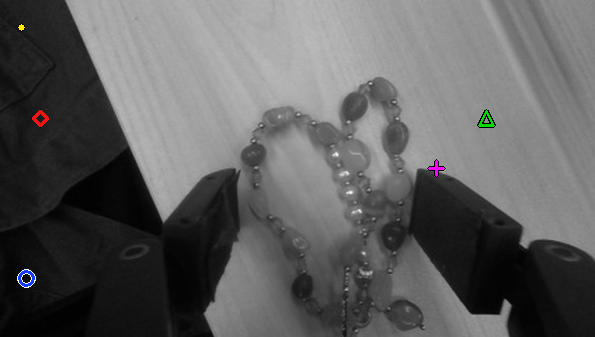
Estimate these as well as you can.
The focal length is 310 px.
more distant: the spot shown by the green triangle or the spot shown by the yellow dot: spot shown by the yellow dot
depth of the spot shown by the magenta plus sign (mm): 108
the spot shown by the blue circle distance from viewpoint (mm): 171
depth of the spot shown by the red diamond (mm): 178
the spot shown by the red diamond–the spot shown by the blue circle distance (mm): 92
